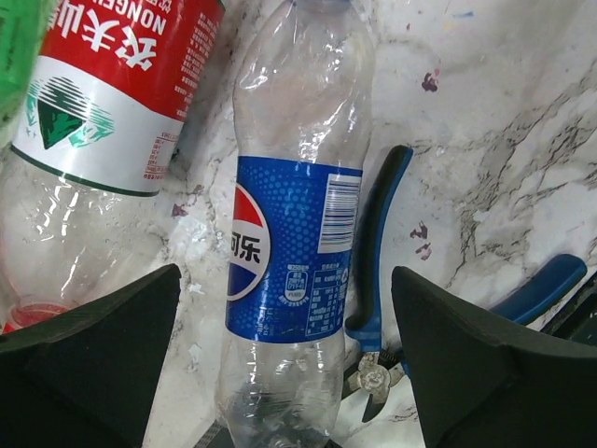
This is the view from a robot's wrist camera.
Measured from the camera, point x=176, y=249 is 8 inches away.
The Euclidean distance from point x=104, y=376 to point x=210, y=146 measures 5 inches.
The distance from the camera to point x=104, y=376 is 4 inches.
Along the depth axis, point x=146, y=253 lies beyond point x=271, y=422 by 2 inches.
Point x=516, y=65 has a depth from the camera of 7 inches.
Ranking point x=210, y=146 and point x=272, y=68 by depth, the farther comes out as point x=210, y=146.
